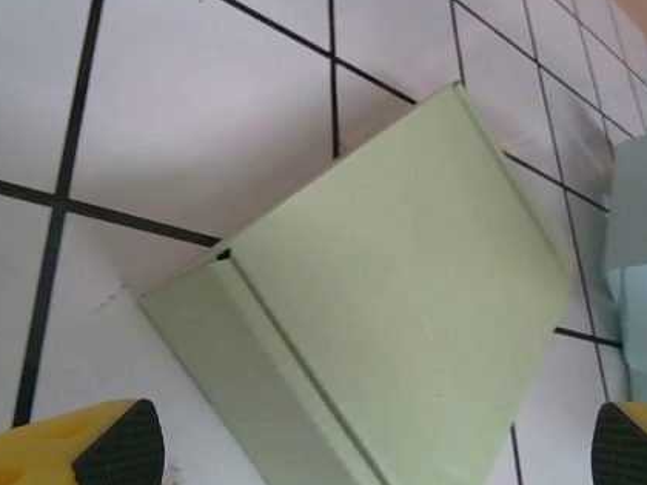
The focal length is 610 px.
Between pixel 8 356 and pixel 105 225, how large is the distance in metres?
0.042

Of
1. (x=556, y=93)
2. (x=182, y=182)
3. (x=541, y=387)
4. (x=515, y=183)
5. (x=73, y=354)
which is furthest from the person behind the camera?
(x=556, y=93)

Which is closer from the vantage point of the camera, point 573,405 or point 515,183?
point 515,183

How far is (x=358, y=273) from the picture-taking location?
0.570ft

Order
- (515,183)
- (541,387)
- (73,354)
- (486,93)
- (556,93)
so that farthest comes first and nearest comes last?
1. (556,93)
2. (486,93)
3. (541,387)
4. (515,183)
5. (73,354)

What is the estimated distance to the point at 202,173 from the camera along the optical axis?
20.0 cm

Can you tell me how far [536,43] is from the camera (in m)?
0.433

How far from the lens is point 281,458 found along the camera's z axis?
17.0cm

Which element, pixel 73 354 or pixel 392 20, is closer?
pixel 73 354

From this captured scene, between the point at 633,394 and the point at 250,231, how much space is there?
0.300m

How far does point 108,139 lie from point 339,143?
3.84 inches

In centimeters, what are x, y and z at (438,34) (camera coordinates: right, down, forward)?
(6.5, -11.8, 33.6)

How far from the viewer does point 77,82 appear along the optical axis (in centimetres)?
18.0

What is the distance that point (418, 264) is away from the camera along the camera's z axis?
7.60 inches

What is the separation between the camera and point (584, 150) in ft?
1.412

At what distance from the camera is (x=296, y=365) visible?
5.96 inches

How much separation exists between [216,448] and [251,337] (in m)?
0.045

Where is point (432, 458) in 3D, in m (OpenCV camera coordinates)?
(0.030, 0.060, 0.171)

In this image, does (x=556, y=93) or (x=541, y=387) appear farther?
(x=556, y=93)

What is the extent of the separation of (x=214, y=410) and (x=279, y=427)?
2.6 centimetres

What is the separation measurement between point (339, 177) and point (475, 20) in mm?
245

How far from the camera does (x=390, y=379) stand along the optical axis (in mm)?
170

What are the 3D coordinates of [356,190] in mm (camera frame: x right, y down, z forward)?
(10, -16, 184)
